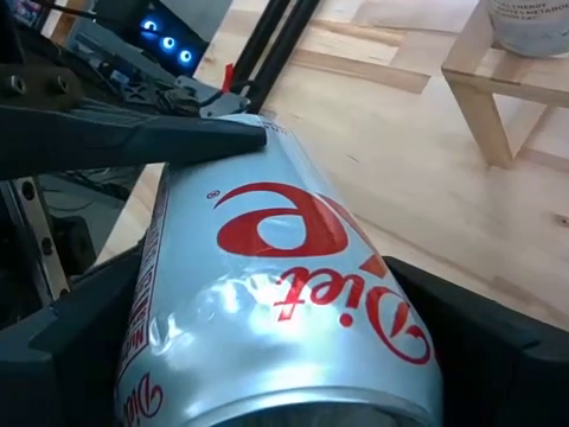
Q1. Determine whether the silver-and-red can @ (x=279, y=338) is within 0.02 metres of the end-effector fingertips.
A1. No.

